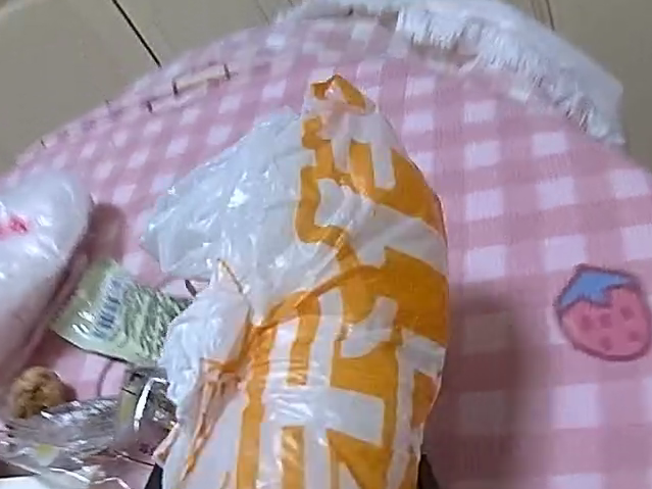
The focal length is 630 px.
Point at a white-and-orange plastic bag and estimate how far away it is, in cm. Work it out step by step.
Position in the image: (305, 362)
Opposite edges: (179, 418), (428, 411)
Size in the image = √((428 - 179)² + (418 - 411)²) = 249 px
Physical size ≈ 4.4 cm
Distance from the camera = focal length × physical size / size in the image = 630 × 4.4 / 249 = 11.1 cm
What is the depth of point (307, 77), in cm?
28.7
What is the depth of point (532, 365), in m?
0.159
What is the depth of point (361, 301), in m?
0.109
